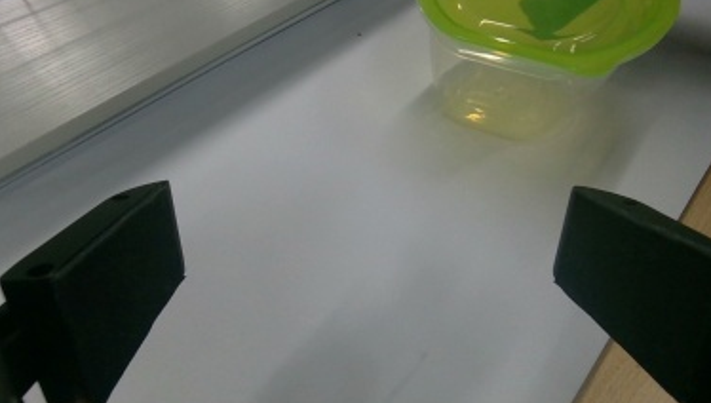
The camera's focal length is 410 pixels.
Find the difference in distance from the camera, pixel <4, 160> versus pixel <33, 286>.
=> Around 12.1 centimeters, I think.
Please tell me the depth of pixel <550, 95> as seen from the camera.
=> The camera is 23.6 centimeters from pixel <550, 95>.
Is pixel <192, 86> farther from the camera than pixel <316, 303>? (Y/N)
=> Y.
